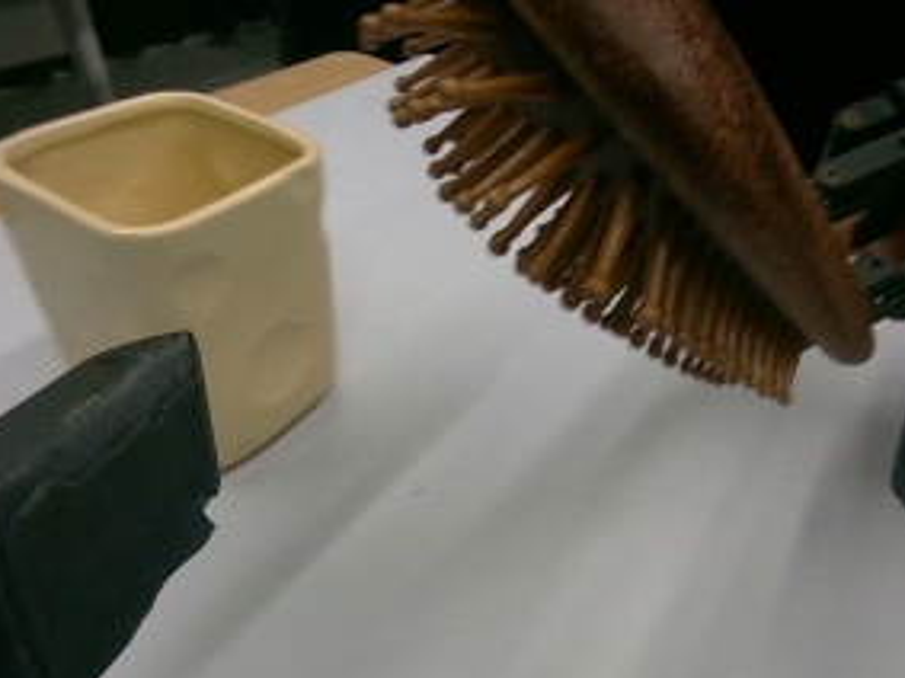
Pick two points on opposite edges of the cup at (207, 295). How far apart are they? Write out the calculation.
Actual span: about 13.0 cm
Opposite edges: (124, 101), (269, 439)
Span in the image = sqrt((269 - 124)^2 + (439 - 101)^2) = 368 px
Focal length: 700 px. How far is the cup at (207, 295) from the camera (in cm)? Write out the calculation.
Depth = focal length * actual span / span in the image = 700 * 13.0 / 368 = 24.7 cm
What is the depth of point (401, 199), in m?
0.428
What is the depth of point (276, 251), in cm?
22.7
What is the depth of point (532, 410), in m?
0.309
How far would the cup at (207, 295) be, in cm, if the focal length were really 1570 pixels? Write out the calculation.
Depth = focal length * actual span / span in the image = 1570 * 13.0 / 368 = 55.5 cm
